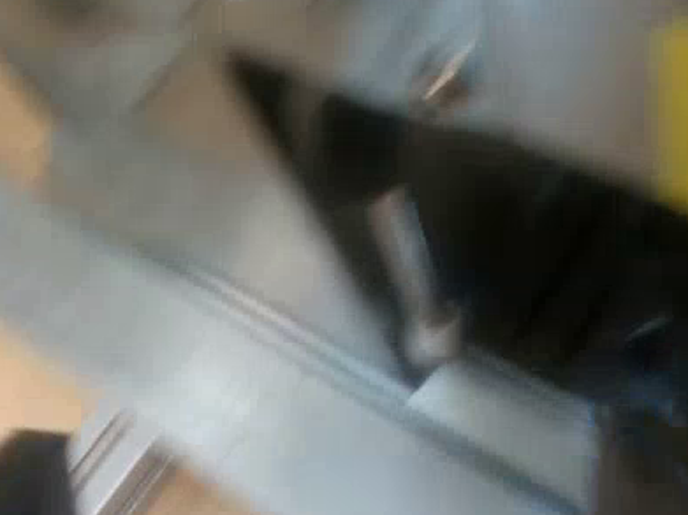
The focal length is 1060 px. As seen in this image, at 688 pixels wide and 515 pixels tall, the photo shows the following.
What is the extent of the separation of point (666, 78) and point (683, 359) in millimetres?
188

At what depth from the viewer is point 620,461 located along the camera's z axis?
4.08 inches

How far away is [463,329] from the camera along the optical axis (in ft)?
1.110

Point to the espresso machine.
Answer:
[245,195]

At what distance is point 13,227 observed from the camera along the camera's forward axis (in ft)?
1.328

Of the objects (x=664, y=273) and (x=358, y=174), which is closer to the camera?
(x=358, y=174)

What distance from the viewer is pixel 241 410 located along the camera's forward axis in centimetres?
34.6

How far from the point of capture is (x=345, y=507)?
0.324 metres

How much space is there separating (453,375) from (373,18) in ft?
0.565

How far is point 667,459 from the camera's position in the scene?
103mm

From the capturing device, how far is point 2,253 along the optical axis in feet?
1.311

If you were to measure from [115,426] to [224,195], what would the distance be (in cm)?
9.2

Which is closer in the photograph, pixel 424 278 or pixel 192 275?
pixel 424 278

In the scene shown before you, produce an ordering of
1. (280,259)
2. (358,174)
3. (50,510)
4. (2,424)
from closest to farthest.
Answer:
(50,510) → (358,174) → (280,259) → (2,424)

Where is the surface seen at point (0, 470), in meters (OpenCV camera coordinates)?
(-0.033, 0.021, 0.103)

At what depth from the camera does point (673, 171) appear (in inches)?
6.44

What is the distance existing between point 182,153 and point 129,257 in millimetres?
46

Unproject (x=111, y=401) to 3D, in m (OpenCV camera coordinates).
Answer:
(-0.079, 0.049, 0.362)
